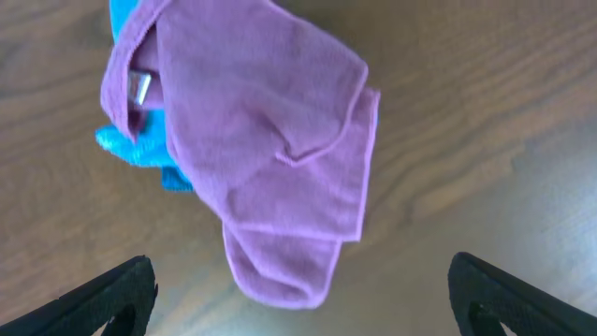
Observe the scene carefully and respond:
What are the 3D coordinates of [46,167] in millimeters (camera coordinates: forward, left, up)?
(248, 210, 1)

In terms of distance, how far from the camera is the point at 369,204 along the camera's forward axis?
0.839 feet

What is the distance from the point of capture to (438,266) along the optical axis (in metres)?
0.253

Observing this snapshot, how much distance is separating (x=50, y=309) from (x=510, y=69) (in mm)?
342

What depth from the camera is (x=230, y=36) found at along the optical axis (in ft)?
0.716

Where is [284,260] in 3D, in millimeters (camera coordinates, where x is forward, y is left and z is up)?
(230, 10, -70)

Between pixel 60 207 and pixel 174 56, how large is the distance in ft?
0.527

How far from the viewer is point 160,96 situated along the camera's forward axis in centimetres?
21.5

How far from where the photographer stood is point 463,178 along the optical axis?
26.1cm

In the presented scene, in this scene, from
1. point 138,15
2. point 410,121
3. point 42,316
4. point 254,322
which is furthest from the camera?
point 410,121

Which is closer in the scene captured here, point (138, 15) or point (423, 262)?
point (138, 15)

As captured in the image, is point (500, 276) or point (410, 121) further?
point (410, 121)

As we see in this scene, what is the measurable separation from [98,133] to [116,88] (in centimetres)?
5.0

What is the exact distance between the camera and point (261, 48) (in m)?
0.224

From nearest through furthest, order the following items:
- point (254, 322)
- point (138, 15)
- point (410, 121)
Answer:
point (138, 15)
point (254, 322)
point (410, 121)

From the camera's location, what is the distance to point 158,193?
0.250 meters

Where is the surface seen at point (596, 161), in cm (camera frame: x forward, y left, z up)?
(26.7, -26.2, 0.6)

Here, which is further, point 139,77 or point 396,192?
point 396,192

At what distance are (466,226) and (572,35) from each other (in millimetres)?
204

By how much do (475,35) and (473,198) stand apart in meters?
0.148

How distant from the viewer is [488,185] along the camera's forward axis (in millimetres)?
262

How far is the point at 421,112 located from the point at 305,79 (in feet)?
0.361

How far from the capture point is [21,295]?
0.780 feet
